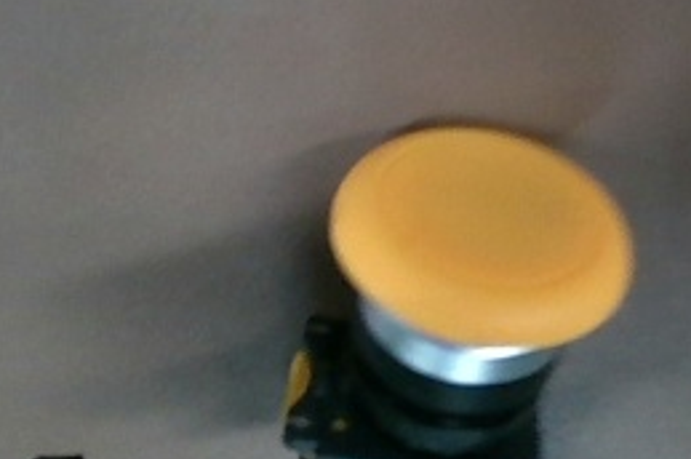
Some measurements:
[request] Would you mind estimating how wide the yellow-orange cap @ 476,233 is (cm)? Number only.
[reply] 3.8
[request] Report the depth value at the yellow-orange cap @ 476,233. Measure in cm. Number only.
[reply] 13.0
